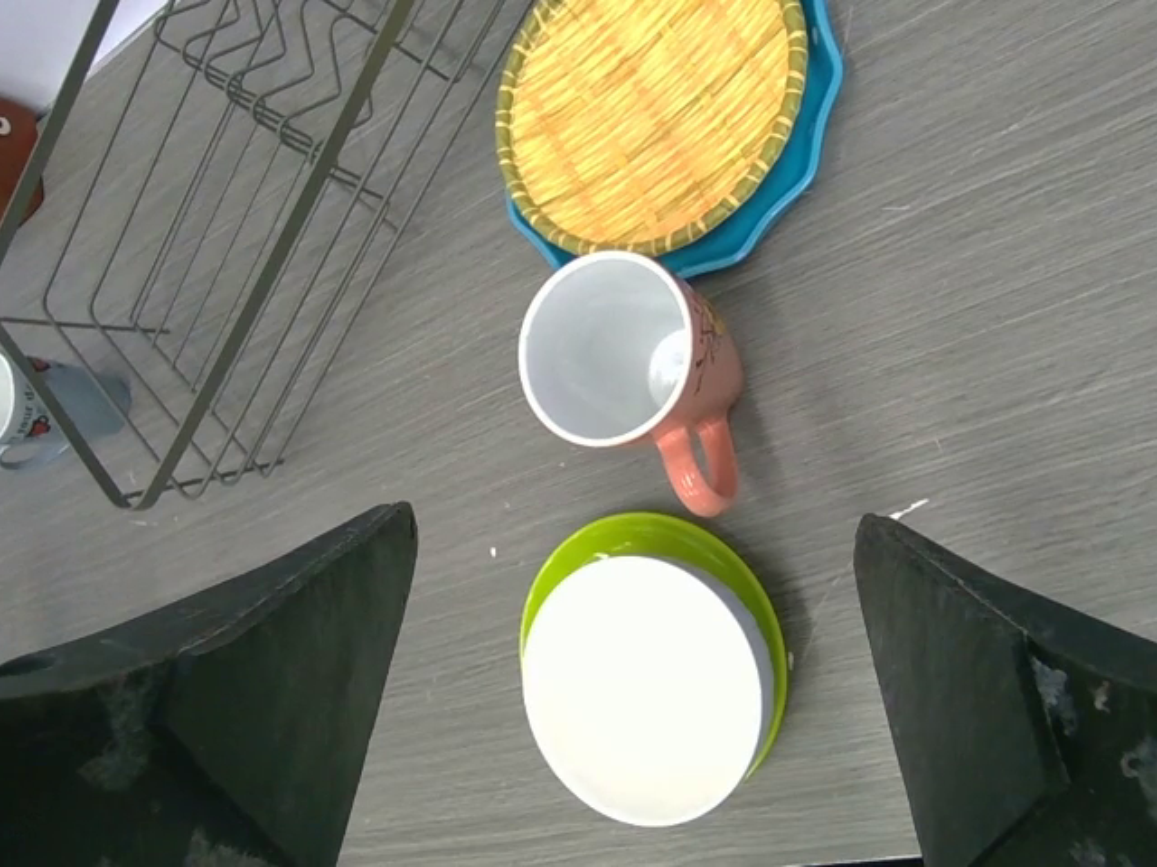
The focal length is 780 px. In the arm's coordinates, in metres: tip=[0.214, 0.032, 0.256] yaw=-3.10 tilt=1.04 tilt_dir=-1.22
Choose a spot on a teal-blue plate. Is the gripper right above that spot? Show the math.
Teal-blue plate: at (776, 208)
Going straight down, the gripper lands at: (881, 509)
Offset right in the picture ≈ -0.040 m
Offset up in the picture ≈ 0.143 m
Picture right, in the arm's axes = (cos(yaw), sin(yaw)) = (cos(-3.10), sin(-3.10)) = (-0.999, -0.042)
Picture up, in the arm's axes = (-sin(yaw), cos(yaw)) = (0.042, -0.999)
Move = offset right · picture right + offset up · picture up = -0.040 · (-0.999, -0.042) + 0.143 · (0.042, -0.999) = (0.046, -0.141) m
Goal = tip + move = (0.214, 0.032) + (0.046, -0.141) = (0.260, -0.109) m
Distance to move = √(0.046² + (-0.141)²) = 0.148 m
Lined up (within 0.02 m)? 0.148 ≥ 0.02, so no
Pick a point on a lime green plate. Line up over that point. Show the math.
Lime green plate: at (655, 531)
Going straight down, the gripper lands at: (881, 509)
Offset right in the picture ≈ -0.111 m
Offset up in the picture ≈ -0.012 m
Picture right, in the arm's axes = (cos(yaw), sin(yaw)) = (cos(-3.10), sin(-3.10)) = (-0.999, -0.042)
Picture up, in the arm's axes = (-sin(yaw), cos(yaw)) = (0.042, -0.999)
Move = offset right · picture right + offset up · picture up = -0.111 · (-0.999, -0.042) + (-0.012) · (0.042, -0.999) = (0.110, 0.017) m
Goal = tip + move = (0.214, 0.032) + (0.110, 0.017) = (0.324, 0.049) m
Distance to move = √(0.110² + 0.017²) = 0.111 m
Lined up before moving (within 0.02 m)? 0.111 ≥ 0.02, so no
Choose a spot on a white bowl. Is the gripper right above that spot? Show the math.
White bowl: at (648, 690)
Going straight down, the gripper lands at: (881, 509)
Offset right in the picture ≈ -0.089 m
Offset up in the picture ≈ -0.079 m
Picture right, in the arm's axes = (cos(yaw), sin(yaw)) = (cos(-3.10), sin(-3.10)) = (-0.999, -0.042)
Picture up, in the arm's axes = (-sin(yaw), cos(yaw)) = (0.042, -0.999)
Move = offset right · picture right + offset up · picture up = -0.089 · (-0.999, -0.042) + (-0.079) · (0.042, -0.999) = (0.086, 0.083) m
Goal = tip + move = (0.214, 0.032) + (0.086, 0.083) = (0.300, 0.115) m
Distance to move = √(0.086² + 0.083²) = 0.120 m
Lined up (within 0.02 m)? 0.120 ≥ 0.02, so no
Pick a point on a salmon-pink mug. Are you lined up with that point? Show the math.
Salmon-pink mug: at (624, 362)
Going straight down, the gripper lands at: (881, 509)
Offset right in the picture ≈ -0.120 m
Offset up in the picture ≈ 0.074 m
Picture right, in the arm's axes = (cos(yaw), sin(yaw)) = (cos(-3.10), sin(-3.10)) = (-0.999, -0.042)
Picture up, in the arm's axes = (-sin(yaw), cos(yaw)) = (0.042, -0.999)
Move = offset right · picture right + offset up · picture up = -0.120 · (-0.999, -0.042) + 0.074 · (0.042, -0.999) = (0.123, -0.069) m
Goal = tip + move = (0.214, 0.032) + (0.123, -0.069) = (0.337, -0.037) m
Distance to move = √(0.123² + (-0.069)²) = 0.141 m
Lined up (within 0.02 m)? 0.141 ≥ 0.02, so no
